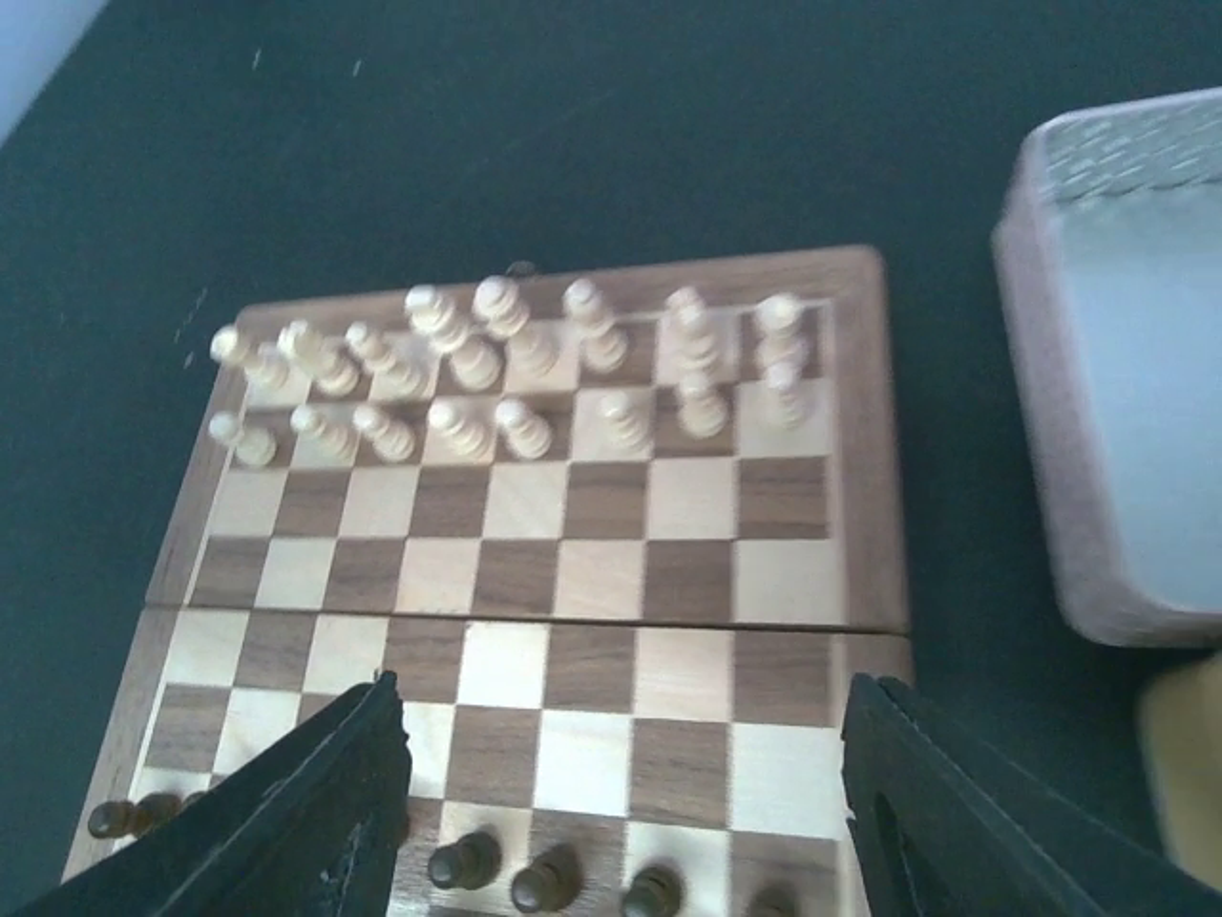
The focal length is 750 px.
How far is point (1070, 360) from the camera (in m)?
0.22
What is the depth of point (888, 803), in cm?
8.1
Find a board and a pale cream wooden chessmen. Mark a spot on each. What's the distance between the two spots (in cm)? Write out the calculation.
Board: at (625, 639), depth ≈ 24.5 cm
Pale cream wooden chessmen: at (252, 444), depth ≈ 30.5 cm
Gap across the image ≈ 16.4 cm
Depth gap = 30.5 - 24.5 = 6.0 cm
Total distance = √(gap across the image² + depth gap²) = √(16.4² + 6.0²) = 17.5 cm
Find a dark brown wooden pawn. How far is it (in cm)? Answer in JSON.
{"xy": [659, 879], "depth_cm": 21.5}
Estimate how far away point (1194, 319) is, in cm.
26.0
